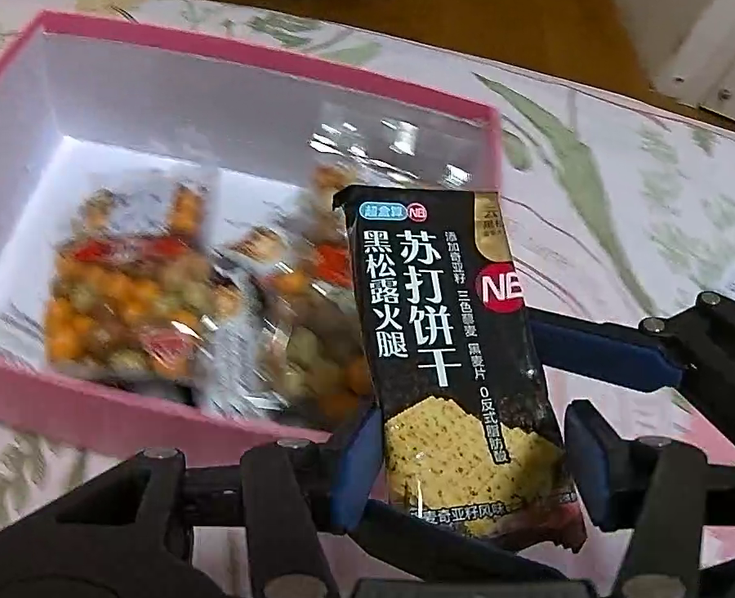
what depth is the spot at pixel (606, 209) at About 45.5 centimeters
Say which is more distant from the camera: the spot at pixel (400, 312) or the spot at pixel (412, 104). The spot at pixel (412, 104)
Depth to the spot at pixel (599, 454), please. About 11.4 centimeters
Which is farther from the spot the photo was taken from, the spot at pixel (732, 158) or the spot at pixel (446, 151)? The spot at pixel (732, 158)
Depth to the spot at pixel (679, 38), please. About 123.7 centimeters
